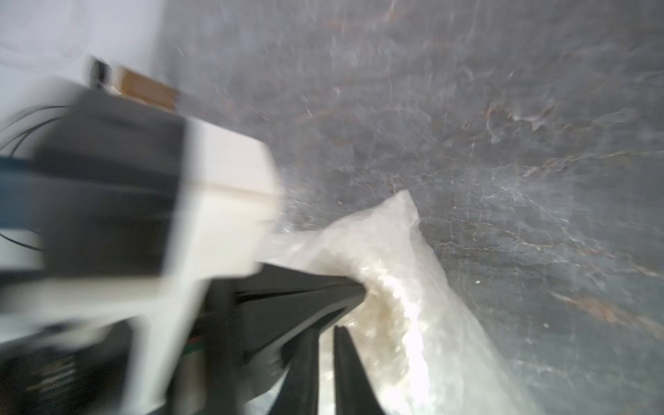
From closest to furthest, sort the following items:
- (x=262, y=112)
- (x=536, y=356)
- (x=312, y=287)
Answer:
(x=312, y=287), (x=536, y=356), (x=262, y=112)

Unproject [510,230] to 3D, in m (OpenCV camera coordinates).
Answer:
(0.140, 0.017, 0.176)

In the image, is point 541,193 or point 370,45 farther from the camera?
point 370,45

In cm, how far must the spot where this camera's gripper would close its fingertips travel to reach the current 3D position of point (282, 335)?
2.1

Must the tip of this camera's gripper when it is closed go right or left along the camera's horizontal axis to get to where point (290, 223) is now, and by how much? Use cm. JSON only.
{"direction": "left", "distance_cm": 4.3}

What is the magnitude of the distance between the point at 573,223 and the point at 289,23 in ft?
1.100

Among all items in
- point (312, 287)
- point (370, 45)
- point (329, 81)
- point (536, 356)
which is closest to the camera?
point (312, 287)

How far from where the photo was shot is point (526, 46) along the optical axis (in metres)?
0.173

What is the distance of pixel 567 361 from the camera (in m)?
0.159

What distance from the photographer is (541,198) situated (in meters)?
0.167

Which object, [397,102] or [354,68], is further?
[354,68]

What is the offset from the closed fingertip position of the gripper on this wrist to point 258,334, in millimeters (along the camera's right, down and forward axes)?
(-28, -1, 2)

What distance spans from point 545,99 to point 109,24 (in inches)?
26.74

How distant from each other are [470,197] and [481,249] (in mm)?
40

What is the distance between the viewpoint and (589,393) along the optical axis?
154 mm

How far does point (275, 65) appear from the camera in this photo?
298 millimetres

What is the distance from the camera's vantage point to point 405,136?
0.215 m

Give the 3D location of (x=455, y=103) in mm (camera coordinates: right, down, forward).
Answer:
(110, -81, 196)

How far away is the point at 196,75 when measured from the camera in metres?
0.386

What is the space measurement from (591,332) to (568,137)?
0.123 m

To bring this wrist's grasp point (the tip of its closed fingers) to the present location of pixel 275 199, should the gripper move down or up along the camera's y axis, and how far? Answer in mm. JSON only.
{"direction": "up", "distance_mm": 52}

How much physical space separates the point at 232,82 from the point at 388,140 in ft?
0.829

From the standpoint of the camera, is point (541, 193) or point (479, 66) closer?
point (541, 193)

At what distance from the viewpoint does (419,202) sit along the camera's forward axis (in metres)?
0.209

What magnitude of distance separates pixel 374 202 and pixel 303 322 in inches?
5.66

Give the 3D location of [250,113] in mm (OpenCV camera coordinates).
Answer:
(-103, -119, 319)

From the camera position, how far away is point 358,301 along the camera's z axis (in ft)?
0.445
